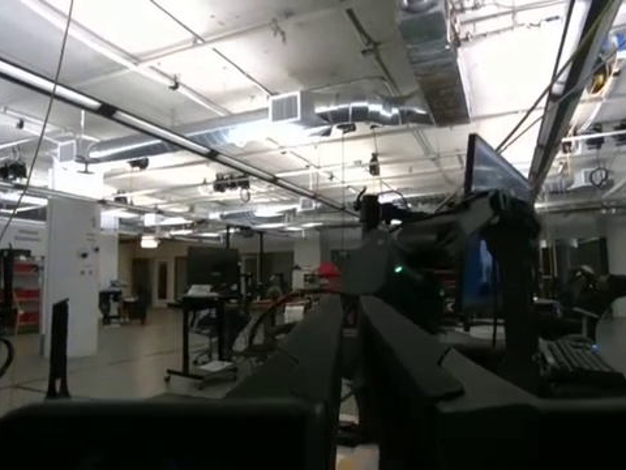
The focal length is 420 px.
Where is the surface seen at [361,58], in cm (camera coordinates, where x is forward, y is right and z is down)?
(325.7, 37.7, -136.0)

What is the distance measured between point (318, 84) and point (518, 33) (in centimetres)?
151.7

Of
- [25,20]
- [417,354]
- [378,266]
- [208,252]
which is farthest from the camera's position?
[208,252]

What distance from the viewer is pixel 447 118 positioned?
3396 mm

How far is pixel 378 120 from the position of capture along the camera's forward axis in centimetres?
340.5

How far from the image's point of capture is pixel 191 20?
111.26 inches

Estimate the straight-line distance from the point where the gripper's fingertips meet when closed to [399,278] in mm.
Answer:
345

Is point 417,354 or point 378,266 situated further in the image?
point 378,266

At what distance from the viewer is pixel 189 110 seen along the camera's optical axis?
3845 mm

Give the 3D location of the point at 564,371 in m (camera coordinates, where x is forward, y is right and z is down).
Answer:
(0.689, 0.415, 0.225)

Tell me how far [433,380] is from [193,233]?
531.8cm

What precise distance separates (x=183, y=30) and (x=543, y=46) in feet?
8.392

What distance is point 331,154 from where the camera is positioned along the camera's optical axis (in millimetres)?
4916

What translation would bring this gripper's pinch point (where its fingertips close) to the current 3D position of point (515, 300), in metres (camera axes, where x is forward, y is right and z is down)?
(0.547, 0.307, 0.083)

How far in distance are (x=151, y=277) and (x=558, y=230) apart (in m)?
4.741

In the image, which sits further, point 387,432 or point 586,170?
point 586,170

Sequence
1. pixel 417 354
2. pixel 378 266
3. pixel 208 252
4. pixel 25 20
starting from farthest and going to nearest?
pixel 208 252
pixel 25 20
pixel 378 266
pixel 417 354

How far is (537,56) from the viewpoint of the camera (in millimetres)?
3138

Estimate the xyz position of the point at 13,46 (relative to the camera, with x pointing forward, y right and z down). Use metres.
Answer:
(2.912, -2.076, -1.307)

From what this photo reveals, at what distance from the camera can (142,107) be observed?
12.337 feet

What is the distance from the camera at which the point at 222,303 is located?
4.139 metres

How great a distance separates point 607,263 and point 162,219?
16.774ft

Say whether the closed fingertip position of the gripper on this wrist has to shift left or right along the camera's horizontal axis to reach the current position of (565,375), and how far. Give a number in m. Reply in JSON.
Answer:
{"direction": "right", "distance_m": 0.406}

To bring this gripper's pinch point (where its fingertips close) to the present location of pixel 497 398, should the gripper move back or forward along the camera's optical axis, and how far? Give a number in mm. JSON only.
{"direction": "back", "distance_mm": 54}

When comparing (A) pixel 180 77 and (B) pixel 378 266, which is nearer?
(B) pixel 378 266

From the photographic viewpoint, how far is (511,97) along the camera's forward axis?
363.2 cm

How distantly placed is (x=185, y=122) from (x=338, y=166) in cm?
189.7
